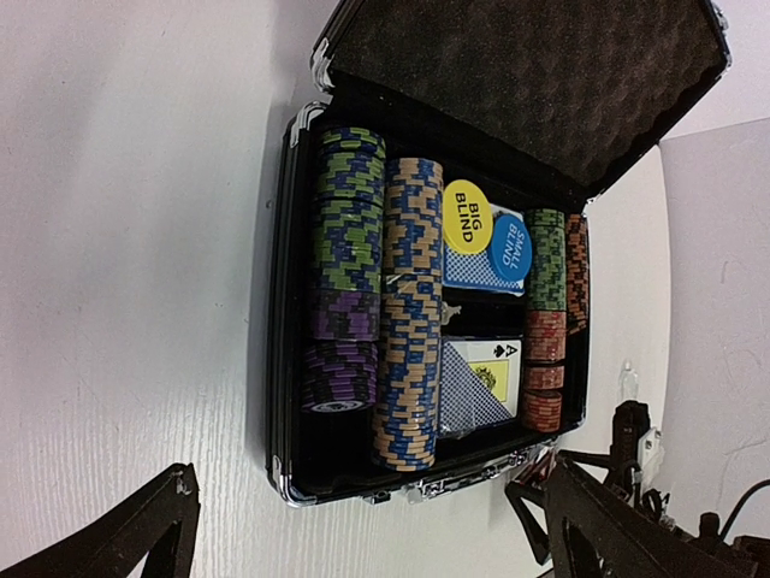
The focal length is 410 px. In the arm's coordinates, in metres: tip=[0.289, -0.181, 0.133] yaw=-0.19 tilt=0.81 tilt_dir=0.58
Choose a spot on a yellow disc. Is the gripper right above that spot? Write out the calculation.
Yellow disc: pixel (469, 223)
Going straight down, the gripper lands at: (221, 401)
Error right in the picture ~ 0.147 m
Error up in the picture ~ 0.106 m
Picture right, in the arm's axes = (cos(yaw), sin(yaw)) = (cos(-0.19), sin(-0.19)) = (0.982, -0.189)
Picture up, in the arm's axes = (-sin(yaw), cos(yaw)) = (0.189, 0.982)
Move = error right * picture right + error up * picture up = 0.147 * (0.982, -0.189) + 0.106 * (0.189, 0.982) = (0.164, 0.076) m
Target = tip + move = (0.289, -0.181) + (0.164, 0.076) = (0.453, -0.105) m
Length of the move = sqrt(0.164**2 + 0.076**2) = 0.181 m
Lined up (within 0.02 m)? 0.181 >= 0.02, so no
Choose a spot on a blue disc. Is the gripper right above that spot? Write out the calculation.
Blue disc: pixel (509, 252)
Going straight down, the gripper lands at: (221, 401)
Error right in the picture ~ 0.188 m
Error up in the picture ~ 0.090 m
Picture right, in the arm's axes = (cos(yaw), sin(yaw)) = (cos(-0.19), sin(-0.19)) = (0.982, -0.189)
Picture up, in the arm's axes = (-sin(yaw), cos(yaw)) = (0.189, 0.982)
Move = error right * picture right + error up * picture up = 0.188 * (0.982, -0.189) + 0.090 * (0.189, 0.982) = (0.202, 0.053) m
Target = tip + move = (0.289, -0.181) + (0.202, 0.053) = (0.491, -0.128) m
Length of the move = sqrt(0.202**2 + 0.053**2) = 0.209 m
Lined up (within 0.02 m)? 0.209 >= 0.02, so no
